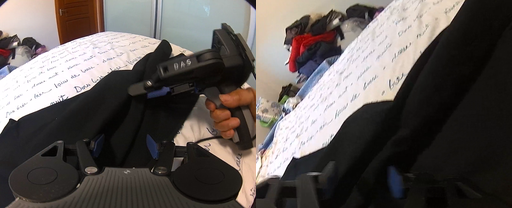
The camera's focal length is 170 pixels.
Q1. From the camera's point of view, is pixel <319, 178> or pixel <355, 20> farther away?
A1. Pixel <355, 20> lies farther out.

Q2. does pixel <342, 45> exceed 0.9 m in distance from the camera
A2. Yes.

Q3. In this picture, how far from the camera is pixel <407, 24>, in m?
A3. Close to 0.34 m.

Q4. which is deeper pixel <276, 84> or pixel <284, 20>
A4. My answer is pixel <276, 84>.

